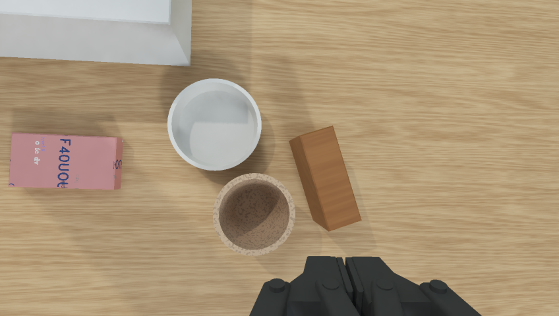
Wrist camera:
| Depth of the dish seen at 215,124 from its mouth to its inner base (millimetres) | 17 |
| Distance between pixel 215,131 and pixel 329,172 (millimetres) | 93 |
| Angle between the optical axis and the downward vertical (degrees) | 7 |
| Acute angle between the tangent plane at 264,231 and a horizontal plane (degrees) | 75 |
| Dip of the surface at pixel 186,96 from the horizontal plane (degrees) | 84 |
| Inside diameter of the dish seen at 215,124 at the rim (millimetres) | 59 |
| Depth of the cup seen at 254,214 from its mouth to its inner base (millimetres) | 43 |
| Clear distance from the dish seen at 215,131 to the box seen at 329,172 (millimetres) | 23 |
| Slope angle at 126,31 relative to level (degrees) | 90 |
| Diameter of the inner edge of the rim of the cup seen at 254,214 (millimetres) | 44 |
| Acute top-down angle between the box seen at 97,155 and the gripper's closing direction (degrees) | 2 |
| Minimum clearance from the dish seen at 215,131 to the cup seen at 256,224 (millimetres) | 10 |
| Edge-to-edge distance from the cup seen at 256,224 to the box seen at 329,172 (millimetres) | 16 |
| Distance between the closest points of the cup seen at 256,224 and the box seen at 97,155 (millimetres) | 74 |
